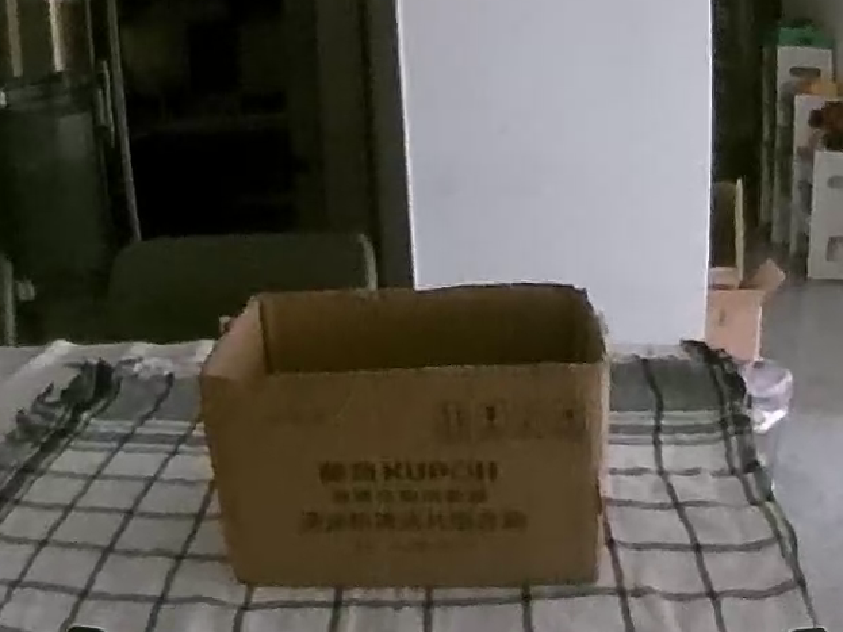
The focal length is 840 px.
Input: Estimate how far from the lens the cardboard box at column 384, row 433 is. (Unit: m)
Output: around 0.459 meters
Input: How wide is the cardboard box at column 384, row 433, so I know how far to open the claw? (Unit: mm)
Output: around 225 millimeters
